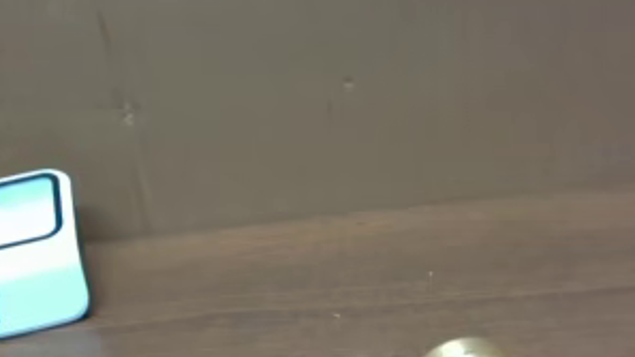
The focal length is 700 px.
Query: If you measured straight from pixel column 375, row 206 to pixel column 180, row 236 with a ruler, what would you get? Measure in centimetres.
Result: Approximately 18.0 cm.
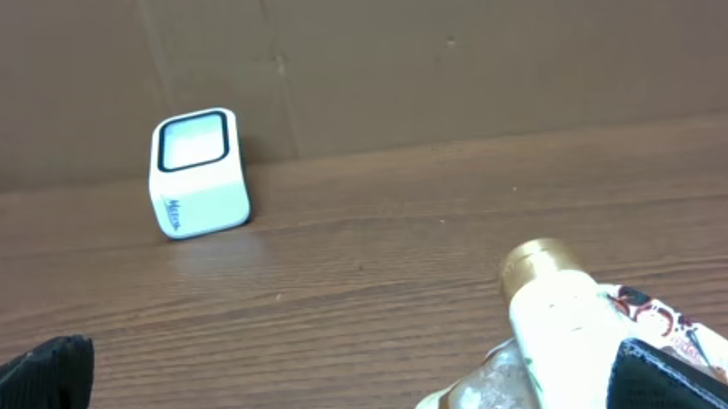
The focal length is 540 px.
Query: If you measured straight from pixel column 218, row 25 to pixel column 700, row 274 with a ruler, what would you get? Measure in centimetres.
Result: Approximately 50.7 cm.
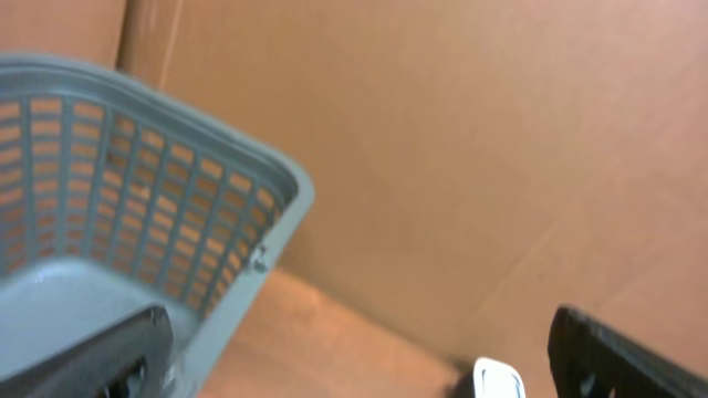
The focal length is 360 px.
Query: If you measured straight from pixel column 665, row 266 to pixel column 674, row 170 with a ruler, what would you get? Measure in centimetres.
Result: Approximately 14.1 cm.
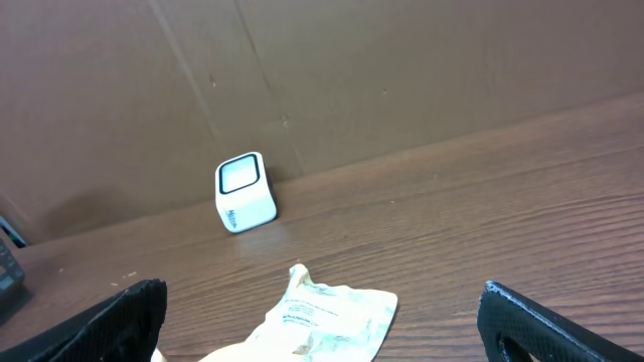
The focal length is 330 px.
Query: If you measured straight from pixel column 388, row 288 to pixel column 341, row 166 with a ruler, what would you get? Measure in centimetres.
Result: Approximately 34.8 cm.
